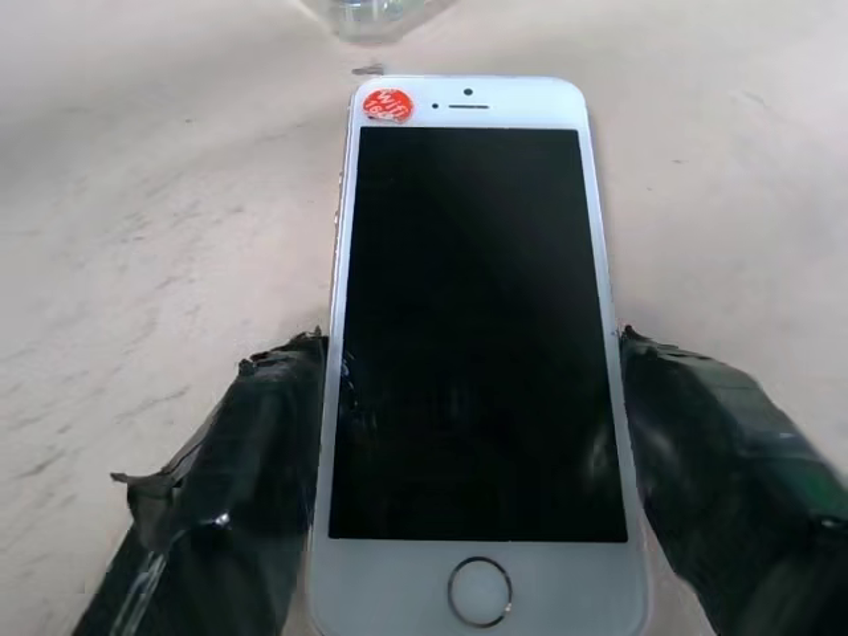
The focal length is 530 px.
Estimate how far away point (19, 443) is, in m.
0.096
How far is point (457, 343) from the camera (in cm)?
9.9
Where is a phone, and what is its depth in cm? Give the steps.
Location: (475, 331)
Edge pixels: (327, 355), (618, 355)
Size in the image = 618 - 327 = 291 px
Physical size ≈ 5.4 cm
Distance = focal length · physical size / size in the image = 530 · 5.4 / 291 = 9.8 cm
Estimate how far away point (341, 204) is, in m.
0.113
